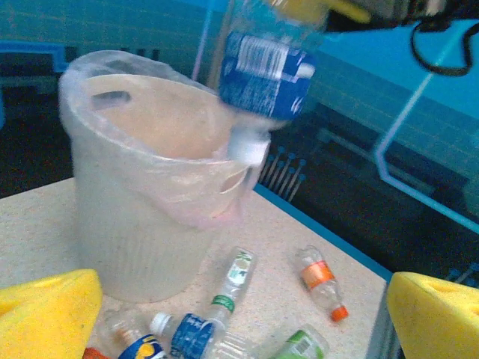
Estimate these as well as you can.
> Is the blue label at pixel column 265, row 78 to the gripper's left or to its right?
My answer: right.
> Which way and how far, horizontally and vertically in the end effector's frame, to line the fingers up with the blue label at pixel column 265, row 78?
The gripper should go 1.3cm right and 4.6cm up.
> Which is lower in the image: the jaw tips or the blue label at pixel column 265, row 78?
In the image, the jaw tips appear lower than the blue label at pixel column 265, row 78.
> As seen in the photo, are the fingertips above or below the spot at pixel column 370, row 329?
In the photo, the fingertips are above the spot at pixel column 370, row 329.
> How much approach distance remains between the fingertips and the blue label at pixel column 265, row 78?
About 12.6cm along the axis.
